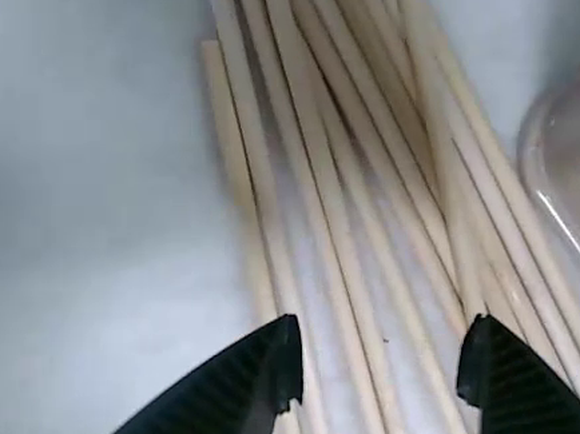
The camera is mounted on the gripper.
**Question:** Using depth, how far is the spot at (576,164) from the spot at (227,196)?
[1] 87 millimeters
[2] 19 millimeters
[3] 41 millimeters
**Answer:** 1

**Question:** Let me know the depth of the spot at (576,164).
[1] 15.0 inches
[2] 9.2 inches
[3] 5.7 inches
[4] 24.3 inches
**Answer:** 3

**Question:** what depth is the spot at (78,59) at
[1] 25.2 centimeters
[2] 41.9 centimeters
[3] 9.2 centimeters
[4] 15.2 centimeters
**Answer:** 4

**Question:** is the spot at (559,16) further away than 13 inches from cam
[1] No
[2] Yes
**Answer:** 1

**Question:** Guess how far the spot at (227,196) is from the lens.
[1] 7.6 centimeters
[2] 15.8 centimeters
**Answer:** 2

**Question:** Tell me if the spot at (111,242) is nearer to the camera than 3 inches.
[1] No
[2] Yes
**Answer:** 1

